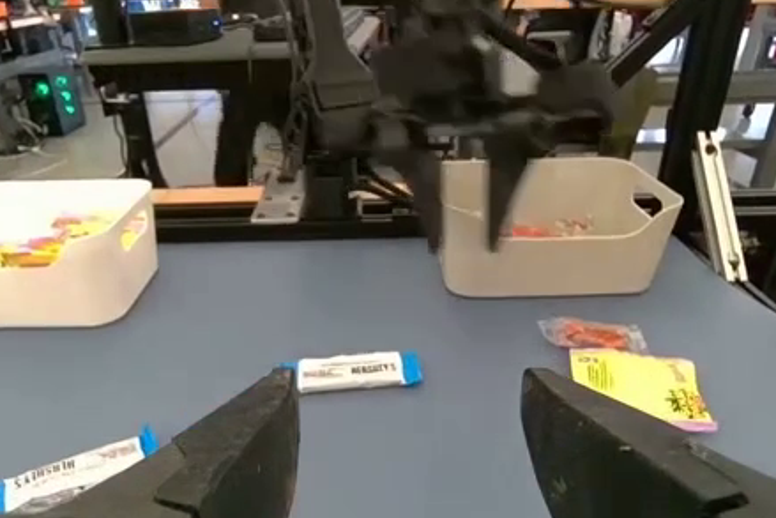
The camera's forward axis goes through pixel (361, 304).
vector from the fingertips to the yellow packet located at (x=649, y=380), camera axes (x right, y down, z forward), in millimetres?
173, 29, 253
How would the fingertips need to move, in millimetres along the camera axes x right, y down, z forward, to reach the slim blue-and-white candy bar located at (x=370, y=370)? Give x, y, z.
-4, 25, 279
